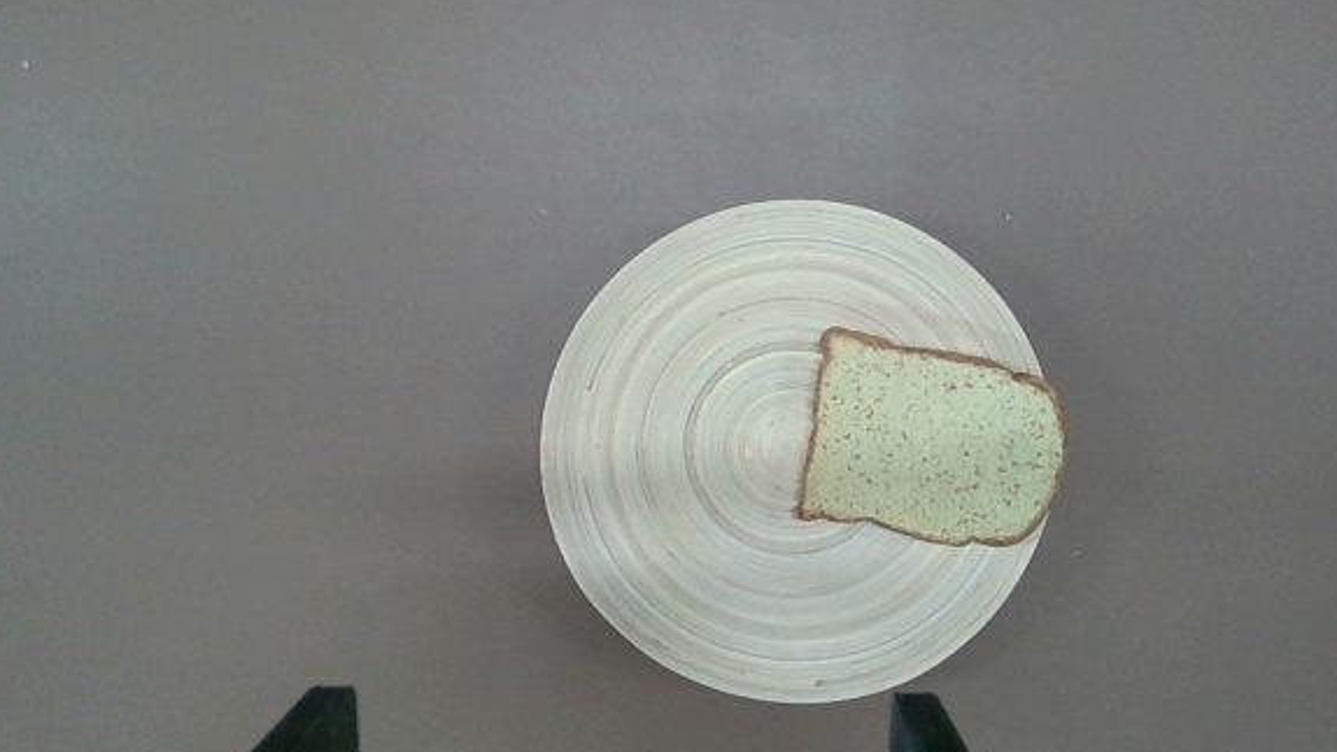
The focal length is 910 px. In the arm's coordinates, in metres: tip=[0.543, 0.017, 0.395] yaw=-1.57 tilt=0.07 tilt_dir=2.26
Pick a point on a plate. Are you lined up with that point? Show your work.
Plate: at (681, 392)
Where the gripper would land: (705, 384)
Error right in the image ≈ -0.015 m
Error up in the image ≈ -0.004 m
Image right, in the arm's axes = (cos(yaw), sin(yaw)) = (cos(-1.57), sin(-1.57)) = (0.001, -1.000)
Image up, in the arm's axes = (-sin(yaw), cos(yaw)) = (1.000, 0.001)
Move = error right · image right + error up · image up = -0.015 · (0.001, -1.000) + (-0.004) · (1.000, 0.001) = (-0.004, 0.015) m
Target = tip + move = (0.543, 0.017) + (-0.004, 0.015) = (0.539, 0.032) m
Distance to move = √((-0.004)² + 0.015²) = 0.016 m
Lined up (within 0.02 m)? 0.016 < 0.02, so yes
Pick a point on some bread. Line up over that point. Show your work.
Bread: at (939, 445)
Where the gripper would land: (705, 384)
Error right in the image ≈ 0.134 m
Error up in the image ≈ -0.031 m
Image right, in the arm's axes = (cos(yaw), sin(yaw)) = (cos(-1.57), sin(-1.57)) = (0.001, -1.000)
Image up, in the arm's axes = (-sin(yaw), cos(yaw)) = (1.000, 0.001)
Move = error right · image right + error up · image up = 0.134 · (0.001, -1.000) + (-0.031) · (1.000, 0.001) = (-0.031, -0.134) m
Target = tip + move = (0.543, 0.017) + (-0.031, -0.134) = (0.512, -0.117) m
Distance to move = √((-0.031)² + (-0.134)²) = 0.138 m
Lined up before moving (within 0.02 m)? 0.138 ≥ 0.02, so no
